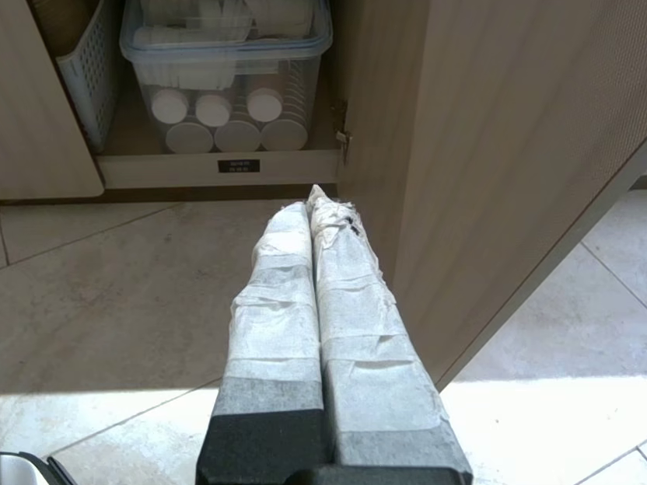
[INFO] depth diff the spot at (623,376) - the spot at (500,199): 43 centimetres
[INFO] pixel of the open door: (468,155)
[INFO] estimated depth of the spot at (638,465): 72 centimetres
